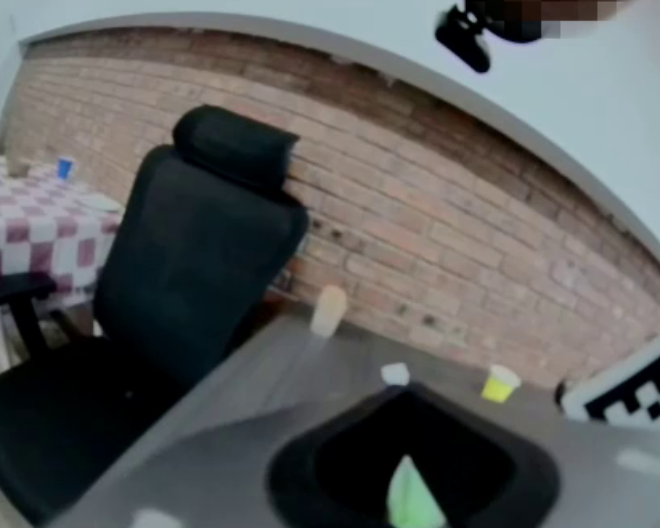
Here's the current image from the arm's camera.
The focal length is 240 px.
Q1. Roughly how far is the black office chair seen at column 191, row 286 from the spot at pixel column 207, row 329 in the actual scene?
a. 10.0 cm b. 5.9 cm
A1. a.

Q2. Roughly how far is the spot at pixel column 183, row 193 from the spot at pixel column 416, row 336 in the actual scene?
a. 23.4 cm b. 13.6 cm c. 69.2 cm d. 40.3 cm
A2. c.

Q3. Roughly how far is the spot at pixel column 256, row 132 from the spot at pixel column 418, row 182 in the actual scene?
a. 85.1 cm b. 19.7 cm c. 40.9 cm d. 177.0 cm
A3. c.

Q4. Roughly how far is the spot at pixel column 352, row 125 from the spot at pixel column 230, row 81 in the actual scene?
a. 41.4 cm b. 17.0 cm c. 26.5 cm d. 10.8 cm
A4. a.

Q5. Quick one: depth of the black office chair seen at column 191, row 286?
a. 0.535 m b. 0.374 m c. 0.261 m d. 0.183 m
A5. a.

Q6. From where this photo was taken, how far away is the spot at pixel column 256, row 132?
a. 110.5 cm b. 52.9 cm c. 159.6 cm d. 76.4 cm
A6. b.

